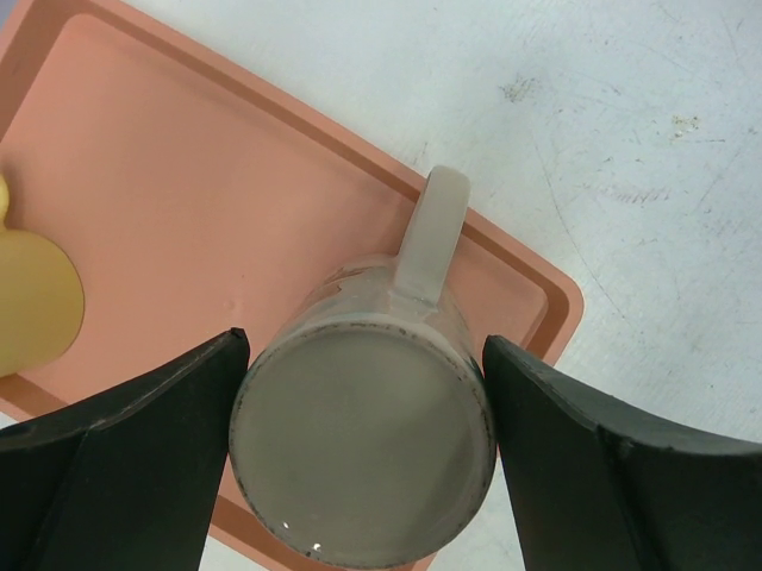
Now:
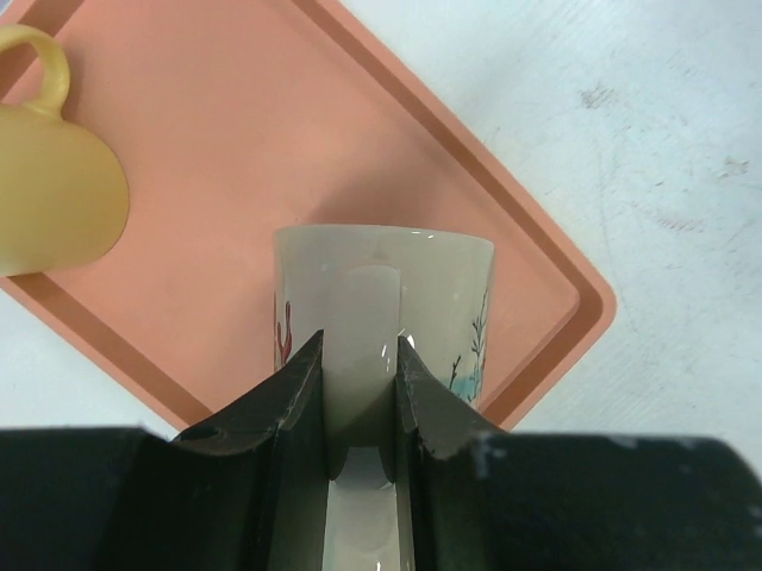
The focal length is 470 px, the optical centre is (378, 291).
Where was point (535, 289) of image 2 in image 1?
[499, 296]
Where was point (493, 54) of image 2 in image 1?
[404, 73]
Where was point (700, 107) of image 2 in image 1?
[630, 73]
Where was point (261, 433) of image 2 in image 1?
on the gripper
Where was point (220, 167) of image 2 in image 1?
[162, 241]
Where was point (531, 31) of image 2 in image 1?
[436, 42]
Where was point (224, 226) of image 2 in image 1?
[176, 297]
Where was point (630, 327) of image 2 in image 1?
[617, 314]
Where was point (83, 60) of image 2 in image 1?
[21, 171]
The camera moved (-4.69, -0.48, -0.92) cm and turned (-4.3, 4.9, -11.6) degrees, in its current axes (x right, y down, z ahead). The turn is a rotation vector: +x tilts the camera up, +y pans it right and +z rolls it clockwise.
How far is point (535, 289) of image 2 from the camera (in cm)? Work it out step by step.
Same point in image 1: (499, 296)
Lens distortion: small
Without the rotation = (499, 296) rotated by (4.3, -4.9, 11.6) degrees = (457, 281)
Parallax in x = 457 - 535 = -78 px
Pixels from centre = 457 - 378 = 79 px
Depth = (focal length * move right - pixels from centre * move ahead) / parallax = (470 * (-4.69) - 79 * (-0.92)) / (-78) = (-2204.3 - (-72.68)) / (-78) = -2131.62 / (-78) = 27.3 cm
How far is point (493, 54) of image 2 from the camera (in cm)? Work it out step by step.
Same point in image 1: (404, 73)
Lens distortion: small
Without the rotation = (404, 73) rotated by (4.3, -4.9, 11.6) degrees = (413, 36)
Parallax in x = 413 - 493 = -80 px
Pixels from centre = 413 - 378 = 35 px
Depth = (focal length * move right - pixels from centre * move ahead) / parallax = (470 * (-4.69) - 35 * (-0.92)) / (-80) = (-2204.3 - (-32.2)) / (-80) = -2172.1 / (-80) = 27.2 cm
